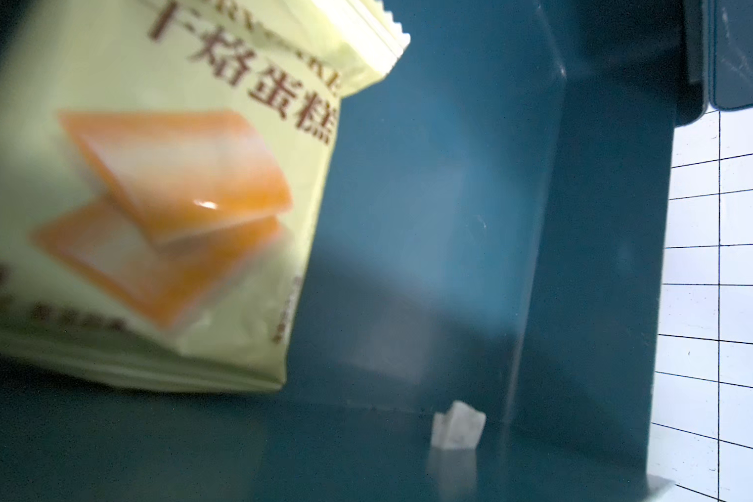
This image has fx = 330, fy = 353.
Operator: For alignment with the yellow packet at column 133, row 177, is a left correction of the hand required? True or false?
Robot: True
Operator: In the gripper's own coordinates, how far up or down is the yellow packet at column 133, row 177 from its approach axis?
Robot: Up by 7.7 centimetres
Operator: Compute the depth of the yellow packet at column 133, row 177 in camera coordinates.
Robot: Approximately 5.3 centimetres
